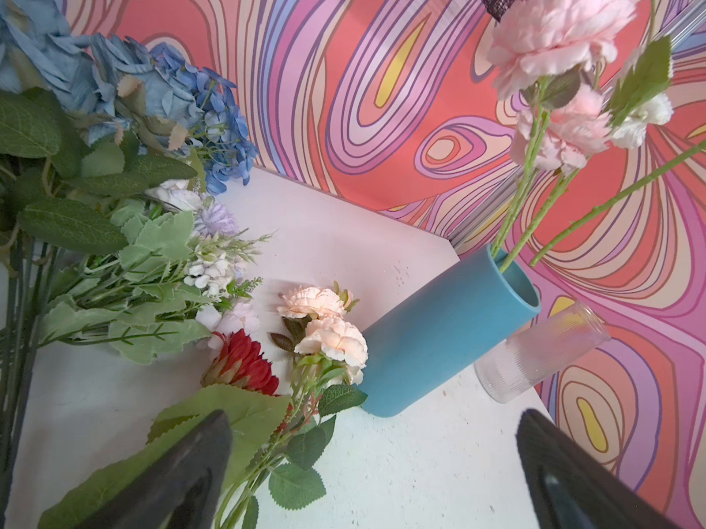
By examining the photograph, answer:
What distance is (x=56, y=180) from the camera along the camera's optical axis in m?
0.202

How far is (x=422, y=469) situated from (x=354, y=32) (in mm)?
565

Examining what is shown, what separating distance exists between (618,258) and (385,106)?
559 mm

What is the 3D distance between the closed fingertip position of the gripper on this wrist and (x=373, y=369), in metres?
0.226

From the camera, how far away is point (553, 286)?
2.183ft

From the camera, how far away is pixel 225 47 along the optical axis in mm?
416

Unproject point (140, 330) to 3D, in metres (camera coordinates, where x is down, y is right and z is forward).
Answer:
(0.044, -0.152, 0.227)

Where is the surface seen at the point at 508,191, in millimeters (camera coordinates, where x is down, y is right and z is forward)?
(-186, 427, 775)

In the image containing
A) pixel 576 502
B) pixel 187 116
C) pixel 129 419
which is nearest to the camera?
pixel 576 502

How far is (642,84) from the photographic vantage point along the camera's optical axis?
23.2cm

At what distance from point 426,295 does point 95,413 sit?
268 mm

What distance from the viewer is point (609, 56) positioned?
0.151 metres

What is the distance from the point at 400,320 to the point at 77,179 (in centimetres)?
26.9

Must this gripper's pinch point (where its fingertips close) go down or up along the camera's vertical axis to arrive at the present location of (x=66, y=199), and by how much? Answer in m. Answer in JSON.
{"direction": "up", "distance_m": 0.087}

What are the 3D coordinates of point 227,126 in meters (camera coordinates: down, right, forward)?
(-0.173, -0.165, 0.408)

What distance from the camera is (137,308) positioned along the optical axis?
223mm

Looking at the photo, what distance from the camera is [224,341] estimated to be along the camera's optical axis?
25.4 cm

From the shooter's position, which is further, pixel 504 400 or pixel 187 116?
pixel 504 400

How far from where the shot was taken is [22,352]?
18.6 centimetres

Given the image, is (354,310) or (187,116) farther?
(354,310)

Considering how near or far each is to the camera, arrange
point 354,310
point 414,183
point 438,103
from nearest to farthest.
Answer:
point 354,310, point 438,103, point 414,183

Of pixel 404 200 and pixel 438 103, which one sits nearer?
pixel 438 103

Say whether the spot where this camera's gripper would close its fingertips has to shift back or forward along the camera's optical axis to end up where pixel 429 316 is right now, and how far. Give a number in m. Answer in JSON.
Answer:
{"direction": "forward", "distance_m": 0.179}

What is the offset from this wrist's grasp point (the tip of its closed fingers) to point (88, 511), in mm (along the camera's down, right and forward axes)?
(70, -142, 72)

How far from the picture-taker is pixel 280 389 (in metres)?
0.306

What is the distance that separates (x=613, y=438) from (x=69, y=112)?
877 millimetres

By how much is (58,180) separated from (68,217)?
0.029m
